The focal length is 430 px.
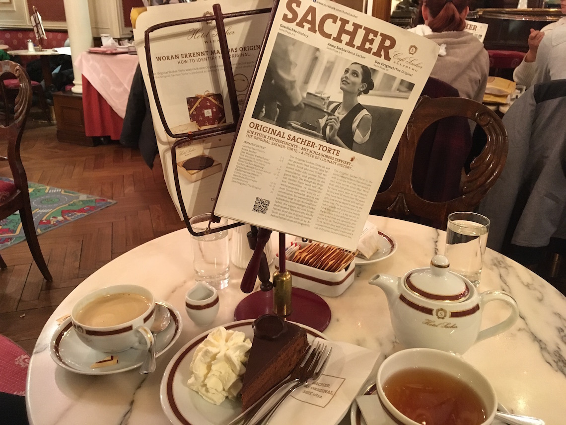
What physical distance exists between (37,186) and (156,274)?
2.63 metres

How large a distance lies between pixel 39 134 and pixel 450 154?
4.03 metres

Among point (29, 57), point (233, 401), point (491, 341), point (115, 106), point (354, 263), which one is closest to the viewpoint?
point (233, 401)

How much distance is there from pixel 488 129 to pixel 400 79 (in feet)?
2.11

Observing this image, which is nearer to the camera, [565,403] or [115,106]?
[565,403]

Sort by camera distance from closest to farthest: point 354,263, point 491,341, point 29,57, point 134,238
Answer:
1. point 491,341
2. point 354,263
3. point 134,238
4. point 29,57

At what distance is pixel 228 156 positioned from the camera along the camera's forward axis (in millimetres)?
576

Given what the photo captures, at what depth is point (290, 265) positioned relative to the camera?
75cm

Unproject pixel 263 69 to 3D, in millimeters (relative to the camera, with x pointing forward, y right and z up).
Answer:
(522, -23, 172)

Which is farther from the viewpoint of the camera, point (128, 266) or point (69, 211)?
point (69, 211)

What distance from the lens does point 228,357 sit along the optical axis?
513mm

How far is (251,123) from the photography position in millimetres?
539

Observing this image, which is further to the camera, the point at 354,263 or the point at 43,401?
the point at 354,263

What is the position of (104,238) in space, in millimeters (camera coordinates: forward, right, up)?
(2316, -957, -138)

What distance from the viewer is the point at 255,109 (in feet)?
1.76

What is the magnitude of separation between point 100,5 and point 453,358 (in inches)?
215

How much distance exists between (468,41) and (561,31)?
1.36ft

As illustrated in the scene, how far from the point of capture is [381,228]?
38.3 inches

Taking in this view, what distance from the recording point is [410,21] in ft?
12.3

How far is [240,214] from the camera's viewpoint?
0.57 m

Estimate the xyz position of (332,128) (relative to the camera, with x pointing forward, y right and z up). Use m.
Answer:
(0.55, 0.06, 0.11)

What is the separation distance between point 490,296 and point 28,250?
2.27 m

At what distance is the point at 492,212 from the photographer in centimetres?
159
